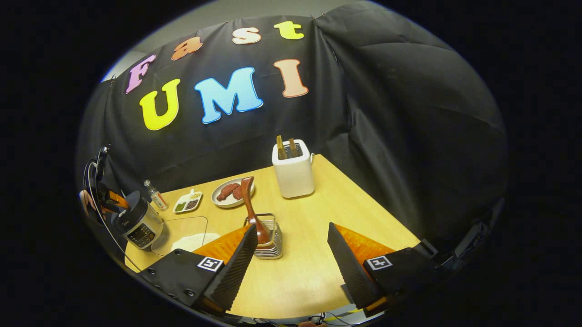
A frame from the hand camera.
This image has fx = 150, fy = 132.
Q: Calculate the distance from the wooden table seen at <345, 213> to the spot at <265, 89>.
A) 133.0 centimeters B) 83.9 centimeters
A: B
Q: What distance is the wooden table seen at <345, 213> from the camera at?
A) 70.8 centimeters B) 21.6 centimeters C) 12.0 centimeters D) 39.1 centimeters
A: D
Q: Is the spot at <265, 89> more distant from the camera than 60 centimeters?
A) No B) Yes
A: B
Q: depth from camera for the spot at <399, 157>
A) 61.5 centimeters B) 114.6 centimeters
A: A
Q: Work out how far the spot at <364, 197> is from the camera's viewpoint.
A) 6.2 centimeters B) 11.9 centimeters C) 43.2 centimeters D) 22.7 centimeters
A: C
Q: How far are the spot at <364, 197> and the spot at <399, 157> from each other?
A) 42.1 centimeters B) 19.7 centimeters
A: A
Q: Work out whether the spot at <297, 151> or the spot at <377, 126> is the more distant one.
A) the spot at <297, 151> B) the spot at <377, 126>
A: B
